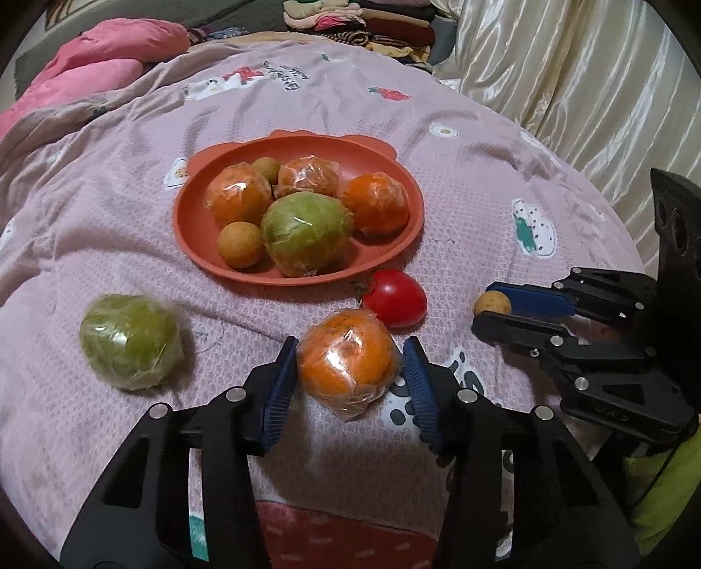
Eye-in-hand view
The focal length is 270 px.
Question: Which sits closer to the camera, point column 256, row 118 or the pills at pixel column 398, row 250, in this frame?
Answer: I can't spot any pills.

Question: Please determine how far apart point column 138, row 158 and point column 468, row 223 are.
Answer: 0.274 meters

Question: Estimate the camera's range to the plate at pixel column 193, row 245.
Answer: 0.127 meters

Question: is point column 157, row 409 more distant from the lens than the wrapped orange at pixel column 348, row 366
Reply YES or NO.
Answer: NO

